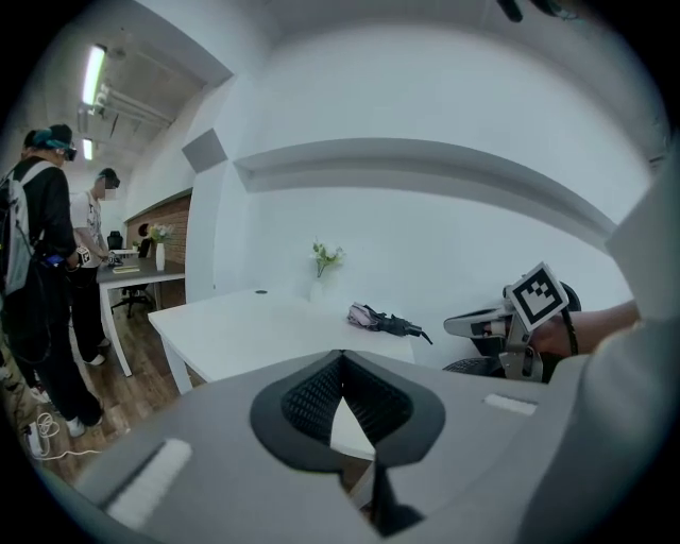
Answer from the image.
the camera and the umbrella more than 40 cm apart? (yes/no)

yes

